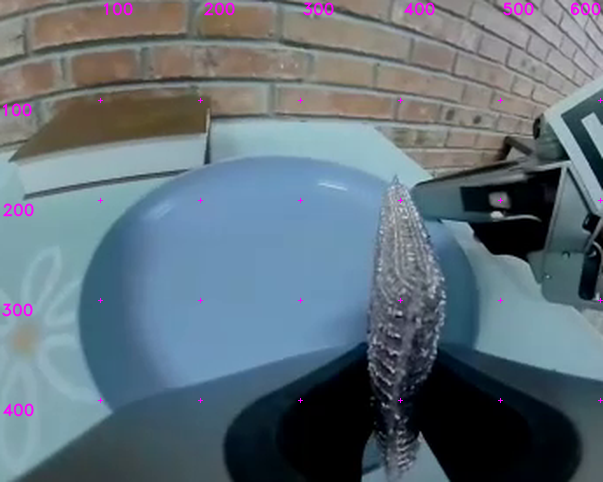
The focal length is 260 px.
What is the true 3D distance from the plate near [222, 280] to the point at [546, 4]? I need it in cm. 89.2
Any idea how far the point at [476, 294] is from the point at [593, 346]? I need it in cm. 14.0
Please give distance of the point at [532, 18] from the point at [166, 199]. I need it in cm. 82.9
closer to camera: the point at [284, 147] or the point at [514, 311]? point at [514, 311]
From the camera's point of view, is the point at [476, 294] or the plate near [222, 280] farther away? plate near [222, 280]
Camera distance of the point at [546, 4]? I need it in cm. 31.1
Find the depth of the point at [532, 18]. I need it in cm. 34.2
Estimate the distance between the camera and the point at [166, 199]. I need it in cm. 21.2
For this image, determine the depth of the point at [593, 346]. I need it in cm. 12.8
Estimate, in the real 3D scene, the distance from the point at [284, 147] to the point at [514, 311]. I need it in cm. 33.6
